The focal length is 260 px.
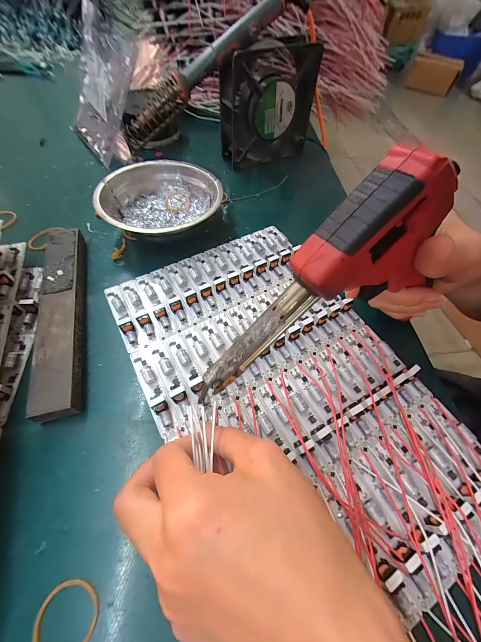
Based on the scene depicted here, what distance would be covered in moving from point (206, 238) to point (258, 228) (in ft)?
0.20

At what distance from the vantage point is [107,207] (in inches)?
10.63

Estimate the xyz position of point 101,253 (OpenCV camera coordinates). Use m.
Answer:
(-0.148, -0.072, 0.278)

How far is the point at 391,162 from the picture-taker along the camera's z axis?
0.412 feet

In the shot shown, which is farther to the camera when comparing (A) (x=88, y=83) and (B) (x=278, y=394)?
(A) (x=88, y=83)

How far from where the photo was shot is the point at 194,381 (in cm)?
19.3

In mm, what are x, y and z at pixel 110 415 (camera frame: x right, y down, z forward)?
(-96, 70, 192)

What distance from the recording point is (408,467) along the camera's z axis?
0.577 feet

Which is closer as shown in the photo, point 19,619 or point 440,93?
point 19,619

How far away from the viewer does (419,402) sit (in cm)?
20.4

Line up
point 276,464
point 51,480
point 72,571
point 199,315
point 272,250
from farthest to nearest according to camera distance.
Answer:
point 272,250
point 199,315
point 51,480
point 72,571
point 276,464

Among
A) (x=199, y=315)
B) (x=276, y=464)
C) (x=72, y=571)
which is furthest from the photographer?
(x=199, y=315)

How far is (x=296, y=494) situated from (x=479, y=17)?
2763mm

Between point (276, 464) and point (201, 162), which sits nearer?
point (276, 464)

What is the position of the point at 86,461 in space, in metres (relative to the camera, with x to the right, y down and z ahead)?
(-0.104, 0.094, 0.176)

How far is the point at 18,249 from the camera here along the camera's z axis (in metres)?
0.26

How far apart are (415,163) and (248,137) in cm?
29.8

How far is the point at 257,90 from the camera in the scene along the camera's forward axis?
30.9cm

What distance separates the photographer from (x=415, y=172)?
0.389 feet

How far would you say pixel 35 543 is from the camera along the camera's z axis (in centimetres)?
15.2

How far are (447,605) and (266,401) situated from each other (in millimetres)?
145

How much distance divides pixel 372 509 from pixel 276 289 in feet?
0.59

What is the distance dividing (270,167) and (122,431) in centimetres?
38.6
